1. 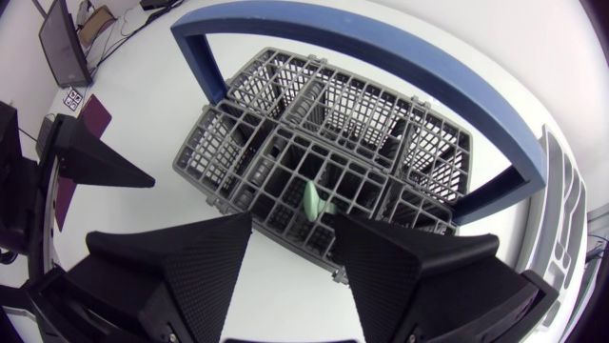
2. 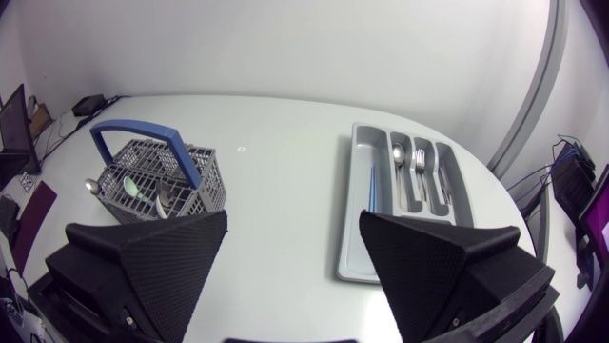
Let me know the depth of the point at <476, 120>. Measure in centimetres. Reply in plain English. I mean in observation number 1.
That's 5.1 centimetres.

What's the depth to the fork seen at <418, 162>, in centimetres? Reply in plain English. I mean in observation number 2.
I'd say 47.6 centimetres.

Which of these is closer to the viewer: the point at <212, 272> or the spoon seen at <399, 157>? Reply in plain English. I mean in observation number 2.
The point at <212, 272> is nearer.

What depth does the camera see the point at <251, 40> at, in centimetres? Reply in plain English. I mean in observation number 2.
Around 57.9 centimetres.

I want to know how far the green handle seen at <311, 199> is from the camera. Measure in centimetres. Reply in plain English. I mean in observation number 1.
About 11.3 centimetres from the camera.

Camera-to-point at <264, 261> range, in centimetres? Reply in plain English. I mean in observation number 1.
I'd estimate 23.5 centimetres.

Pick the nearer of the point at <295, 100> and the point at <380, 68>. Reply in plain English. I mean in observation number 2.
It's the point at <380, 68>.

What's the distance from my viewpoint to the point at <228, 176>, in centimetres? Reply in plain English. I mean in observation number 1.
Approximately 15.0 centimetres.

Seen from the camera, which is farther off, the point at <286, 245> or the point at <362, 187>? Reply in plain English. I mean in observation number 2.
I'd go with the point at <362, 187>.

